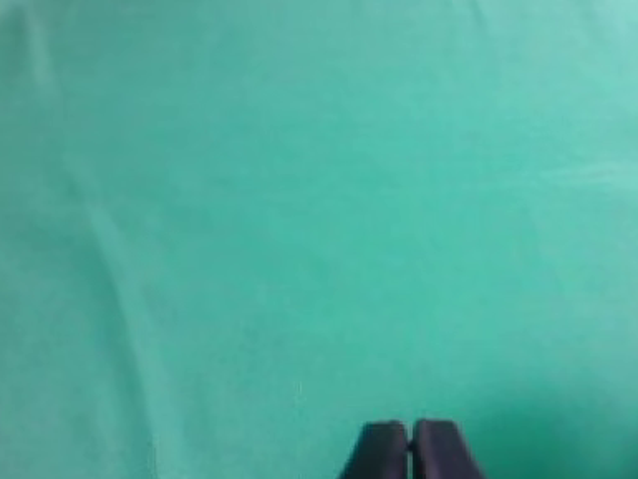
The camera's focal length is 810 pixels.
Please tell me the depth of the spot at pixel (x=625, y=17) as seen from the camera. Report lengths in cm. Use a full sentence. The estimated depth of the spot at pixel (x=625, y=17) from the camera is 47.5cm.
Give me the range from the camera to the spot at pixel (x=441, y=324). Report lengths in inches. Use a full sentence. The spot at pixel (x=441, y=324) appears at a camera distance of 12.2in.
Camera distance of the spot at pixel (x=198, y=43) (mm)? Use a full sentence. The camera is separated from the spot at pixel (x=198, y=43) by 505mm.
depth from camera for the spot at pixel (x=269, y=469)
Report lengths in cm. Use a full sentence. The distance from the camera to the spot at pixel (x=269, y=469) is 27.5cm.
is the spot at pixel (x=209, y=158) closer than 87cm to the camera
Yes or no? Yes.
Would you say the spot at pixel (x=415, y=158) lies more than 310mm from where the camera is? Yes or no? Yes.
